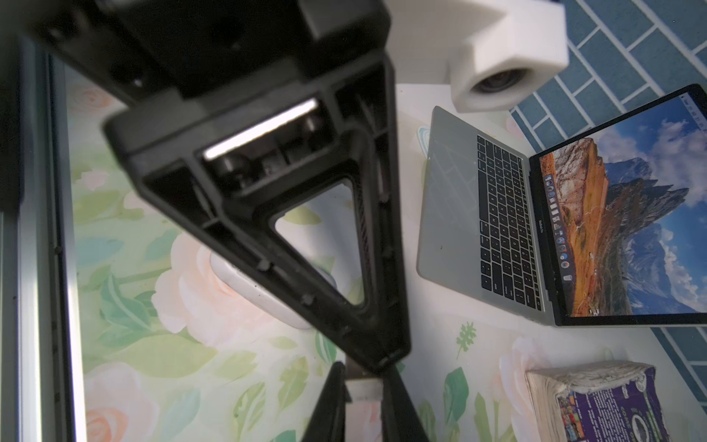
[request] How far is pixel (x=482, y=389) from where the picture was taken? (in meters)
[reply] 0.278 m.
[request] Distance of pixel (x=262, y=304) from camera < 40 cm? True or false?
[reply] True.
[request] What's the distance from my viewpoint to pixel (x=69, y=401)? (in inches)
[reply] 6.6 in.
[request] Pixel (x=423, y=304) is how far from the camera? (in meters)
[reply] 0.294 m.
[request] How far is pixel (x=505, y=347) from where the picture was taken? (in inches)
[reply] 12.2 in.
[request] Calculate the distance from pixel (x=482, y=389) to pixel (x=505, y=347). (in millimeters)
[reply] 63 mm.
